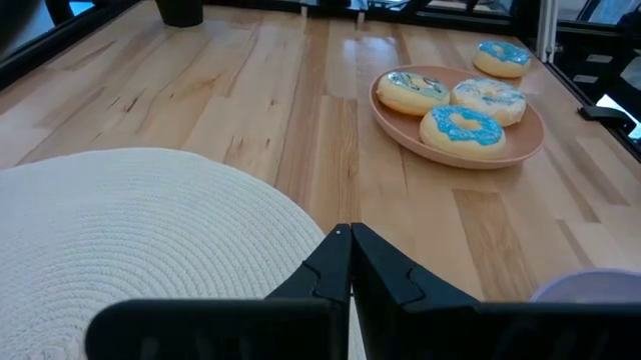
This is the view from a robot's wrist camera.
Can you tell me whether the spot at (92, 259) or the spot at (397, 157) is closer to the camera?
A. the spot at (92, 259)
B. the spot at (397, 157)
A
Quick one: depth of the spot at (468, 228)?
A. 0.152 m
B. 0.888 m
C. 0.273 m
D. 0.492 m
C
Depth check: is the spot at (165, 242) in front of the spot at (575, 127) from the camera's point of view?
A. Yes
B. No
A
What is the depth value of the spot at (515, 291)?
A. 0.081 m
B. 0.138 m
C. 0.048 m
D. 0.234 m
D
